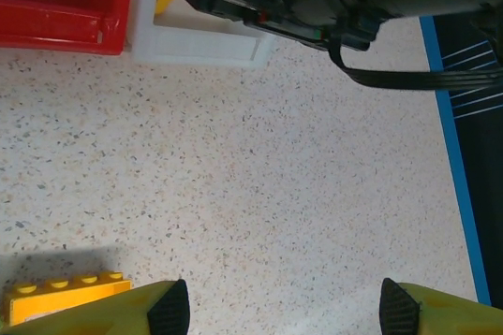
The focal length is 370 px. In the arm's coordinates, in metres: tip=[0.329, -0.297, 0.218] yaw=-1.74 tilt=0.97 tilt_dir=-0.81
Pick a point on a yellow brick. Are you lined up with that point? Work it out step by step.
Yellow brick: pixel (65, 291)
Going straight down, the gripper lands at: (98, 274)
Offset right in the picture ≈ -0.019 m
Offset up in the picture ≈ -0.009 m
Picture right, in the arm's axes = (cos(yaw), sin(yaw)) = (cos(-1.74), sin(-1.74)) = (-0.168, -0.986)
Picture up, in the arm's axes = (-sin(yaw), cos(yaw)) = (0.986, -0.168)
Move = offset right × picture right + offset up × picture up = -0.019 × (-0.168, -0.986) + (-0.009) × (0.986, -0.168) = (-0.006, 0.020) m
Target = tip + move = (0.329, -0.297) + (-0.006, 0.020) = (0.323, -0.277) m
Length of the move = √((-0.006)² + 0.020²) = 0.021 m
Lined up (within 0.02 m)? 0.021 ≥ 0.02, so no
